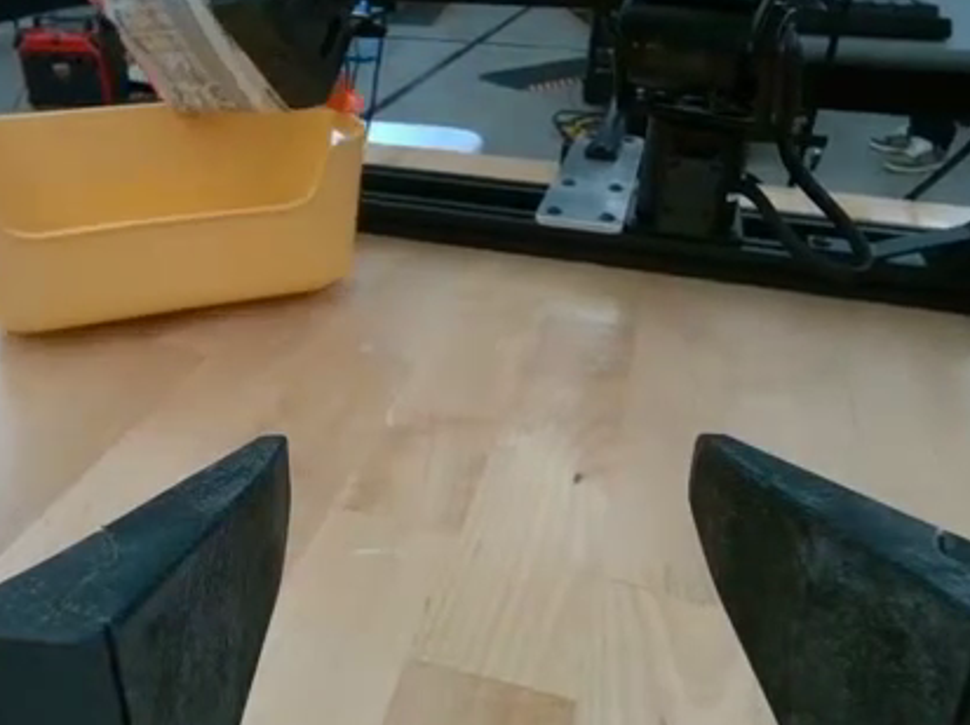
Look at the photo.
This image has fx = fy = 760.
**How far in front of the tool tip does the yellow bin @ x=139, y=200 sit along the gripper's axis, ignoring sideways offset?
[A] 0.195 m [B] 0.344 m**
B

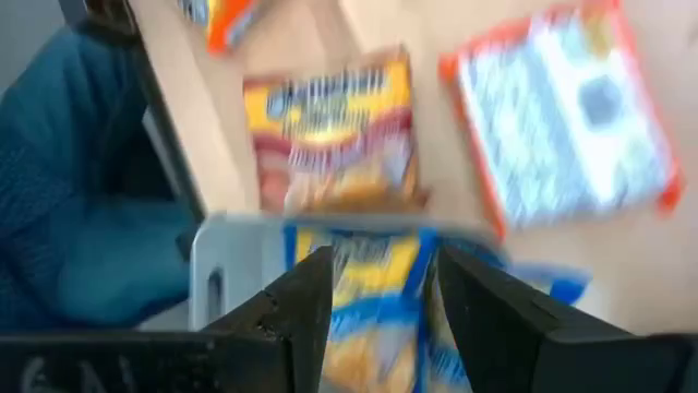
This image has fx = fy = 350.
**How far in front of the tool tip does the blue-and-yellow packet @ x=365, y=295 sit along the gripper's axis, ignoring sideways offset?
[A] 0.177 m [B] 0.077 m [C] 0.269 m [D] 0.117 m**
B

